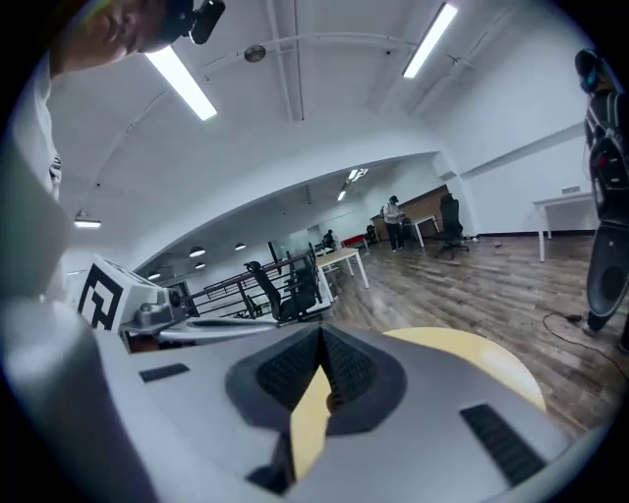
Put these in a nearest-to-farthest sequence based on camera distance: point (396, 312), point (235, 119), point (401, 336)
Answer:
point (401, 336), point (396, 312), point (235, 119)

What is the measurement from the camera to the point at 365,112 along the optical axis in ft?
7.97

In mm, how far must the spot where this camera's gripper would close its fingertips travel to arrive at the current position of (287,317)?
1902

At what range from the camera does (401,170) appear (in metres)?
4.22

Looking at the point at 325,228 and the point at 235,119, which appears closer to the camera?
the point at 235,119

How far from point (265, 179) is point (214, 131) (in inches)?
65.63

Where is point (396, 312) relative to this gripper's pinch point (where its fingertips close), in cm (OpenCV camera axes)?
(97.4, 76.6, 154.0)

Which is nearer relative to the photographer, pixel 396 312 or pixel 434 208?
pixel 396 312

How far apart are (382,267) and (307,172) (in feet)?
9.27

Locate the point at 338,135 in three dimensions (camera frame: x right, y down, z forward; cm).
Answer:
(36.9, -215.7, 242.9)

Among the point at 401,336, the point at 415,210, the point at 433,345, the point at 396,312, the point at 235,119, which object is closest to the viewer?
the point at 433,345

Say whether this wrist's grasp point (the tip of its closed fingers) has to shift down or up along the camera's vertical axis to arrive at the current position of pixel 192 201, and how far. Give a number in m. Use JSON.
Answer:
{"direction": "up", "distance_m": 0.940}

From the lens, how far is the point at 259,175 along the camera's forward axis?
7.806ft

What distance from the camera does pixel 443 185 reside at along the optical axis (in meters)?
2.97

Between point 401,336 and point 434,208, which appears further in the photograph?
point 434,208

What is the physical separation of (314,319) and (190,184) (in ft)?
11.35

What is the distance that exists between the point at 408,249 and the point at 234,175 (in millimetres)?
4909

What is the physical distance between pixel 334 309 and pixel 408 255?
2599mm

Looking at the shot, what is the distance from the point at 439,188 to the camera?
3.12 m

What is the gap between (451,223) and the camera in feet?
7.84

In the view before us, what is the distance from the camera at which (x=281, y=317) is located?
175.7 cm

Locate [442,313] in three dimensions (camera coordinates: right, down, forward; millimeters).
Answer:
(1312, 706, 1227)

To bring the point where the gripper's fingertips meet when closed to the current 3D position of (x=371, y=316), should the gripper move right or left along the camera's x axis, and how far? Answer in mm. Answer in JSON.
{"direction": "right", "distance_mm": 696}

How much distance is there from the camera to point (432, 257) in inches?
108.82

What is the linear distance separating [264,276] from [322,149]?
239.0 cm

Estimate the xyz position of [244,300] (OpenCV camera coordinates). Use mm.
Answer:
(-1421, 998, 2548)

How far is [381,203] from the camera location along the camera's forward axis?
5.67 m
